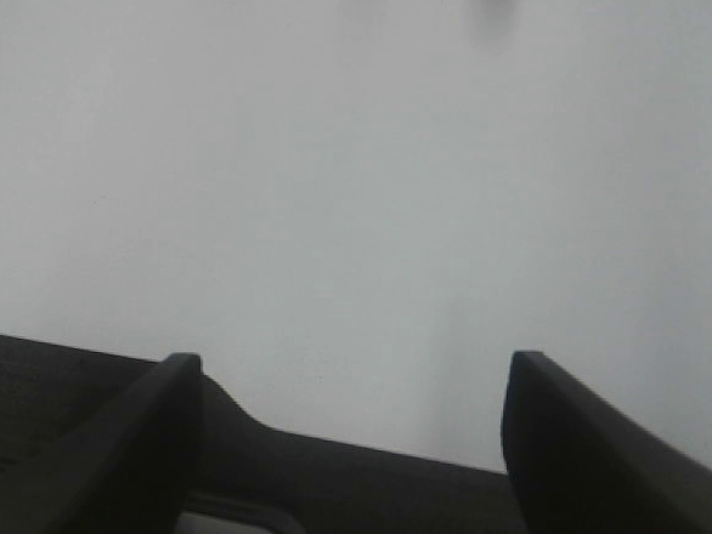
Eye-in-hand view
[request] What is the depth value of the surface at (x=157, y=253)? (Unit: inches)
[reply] ~14.5 inches
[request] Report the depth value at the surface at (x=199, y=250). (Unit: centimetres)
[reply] ~36.7 centimetres
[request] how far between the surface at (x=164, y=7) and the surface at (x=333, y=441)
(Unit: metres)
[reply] ~0.298 metres
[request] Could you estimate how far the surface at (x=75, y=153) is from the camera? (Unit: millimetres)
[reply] ~381 millimetres
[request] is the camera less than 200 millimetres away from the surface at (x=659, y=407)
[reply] no
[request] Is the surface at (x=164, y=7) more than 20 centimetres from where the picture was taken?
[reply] yes
